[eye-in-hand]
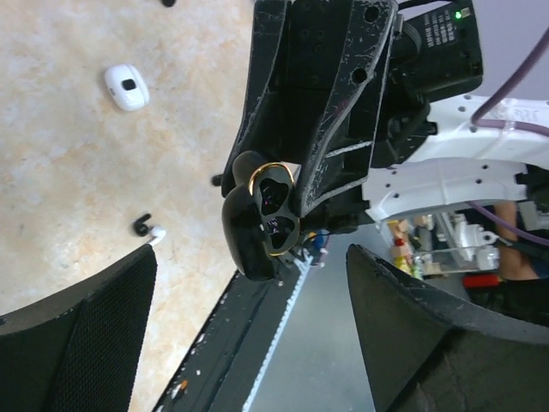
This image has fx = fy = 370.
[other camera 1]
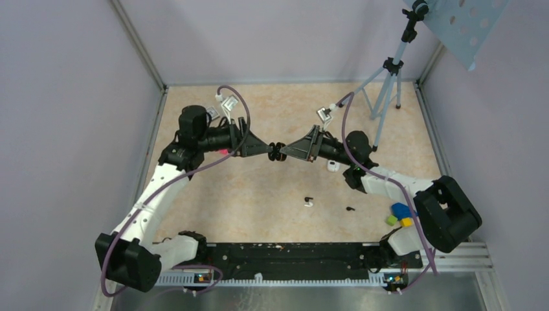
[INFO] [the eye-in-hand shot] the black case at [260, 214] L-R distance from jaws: 0.004 m to the right
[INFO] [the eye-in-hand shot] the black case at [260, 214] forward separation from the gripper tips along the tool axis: 0.020 m
